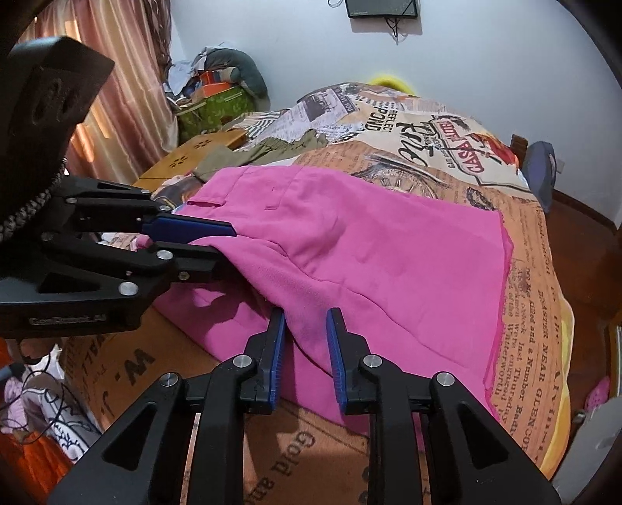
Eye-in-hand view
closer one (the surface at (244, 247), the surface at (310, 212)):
surface at (244, 247)
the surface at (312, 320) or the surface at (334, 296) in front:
surface at (312, 320)
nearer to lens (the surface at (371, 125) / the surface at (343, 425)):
surface at (343, 425)
